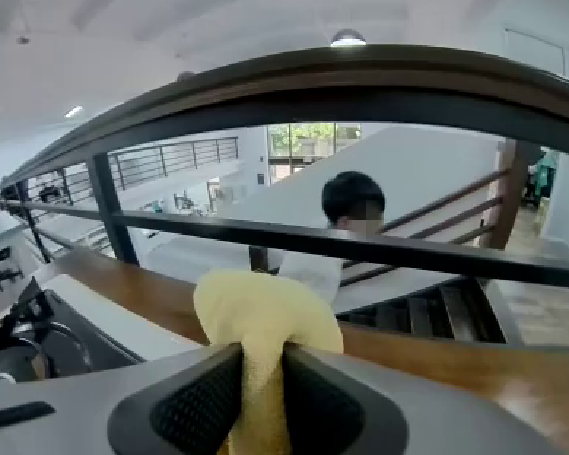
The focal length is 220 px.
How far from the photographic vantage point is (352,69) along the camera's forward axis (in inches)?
7.44

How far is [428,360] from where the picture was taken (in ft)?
0.61

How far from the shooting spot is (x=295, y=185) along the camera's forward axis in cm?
199.8

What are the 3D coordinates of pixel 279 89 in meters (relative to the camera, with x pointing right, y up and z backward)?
(-0.003, 0.150, -0.218)

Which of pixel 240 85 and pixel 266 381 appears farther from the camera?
pixel 240 85

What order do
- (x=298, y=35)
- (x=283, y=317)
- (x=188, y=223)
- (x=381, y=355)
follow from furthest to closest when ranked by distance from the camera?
1. (x=298, y=35)
2. (x=188, y=223)
3. (x=381, y=355)
4. (x=283, y=317)

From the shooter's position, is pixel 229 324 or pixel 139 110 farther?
pixel 139 110

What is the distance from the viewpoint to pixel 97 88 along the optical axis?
3.16m

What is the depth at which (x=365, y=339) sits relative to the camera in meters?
0.22

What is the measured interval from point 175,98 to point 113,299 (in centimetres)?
30.7

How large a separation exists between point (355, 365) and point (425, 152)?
199.5 centimetres

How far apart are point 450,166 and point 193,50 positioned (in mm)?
5826

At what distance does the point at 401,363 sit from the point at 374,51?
30.9cm

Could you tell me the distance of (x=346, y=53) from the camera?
18.6 centimetres

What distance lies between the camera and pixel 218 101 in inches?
9.55

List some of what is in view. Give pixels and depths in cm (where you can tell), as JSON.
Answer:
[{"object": "person", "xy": [352, 197]}, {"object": "cloth", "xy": [256, 350], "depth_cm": 9.6}, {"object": "stove", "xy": [44, 344]}]

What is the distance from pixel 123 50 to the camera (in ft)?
10.63

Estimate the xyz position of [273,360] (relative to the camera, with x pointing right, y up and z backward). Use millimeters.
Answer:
(-4, -65, -96)
